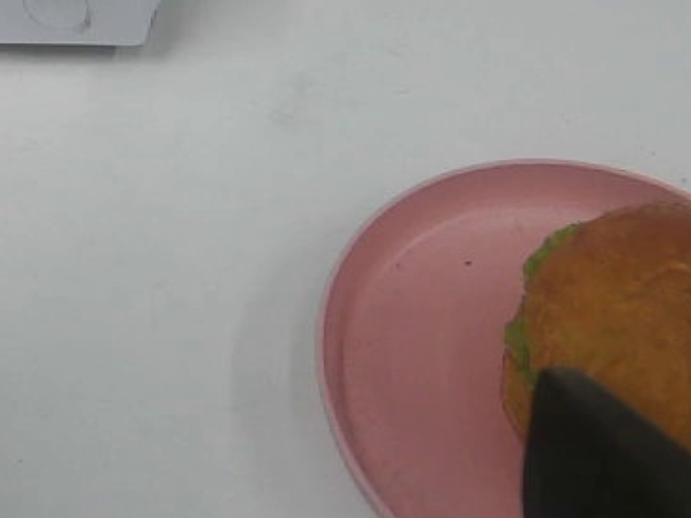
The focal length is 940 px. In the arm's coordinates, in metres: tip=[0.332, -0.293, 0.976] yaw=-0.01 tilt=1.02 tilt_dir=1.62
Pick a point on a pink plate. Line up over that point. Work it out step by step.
Pink plate: at (415, 311)
Where the gripper would land: below the picture
Gap right in the picture ~ 0.051 m
Gap up in the picture ~ 0.158 m
Picture right, in the arm's axes = (cos(yaw), sin(yaw)) = (cos(-0.01), sin(-0.01)) = (1.000, -0.010)
Picture up, in the arm's axes = (-sin(yaw), cos(yaw)) = (0.010, 1.000)
Move = gap right * picture right + gap up * picture up = 0.051 * (1.000, -0.010) + 0.158 * (0.010, 1.000) = (0.053, 0.157) m
New position = tip + move = (0.332, -0.293) + (0.053, 0.157) = (0.385, -0.136) m
Length of the move = sqrt(0.053**2 + 0.157**2) = 0.166 m
Lined up before the move (within 0.02 m)? 0.166 >= 0.02, so no
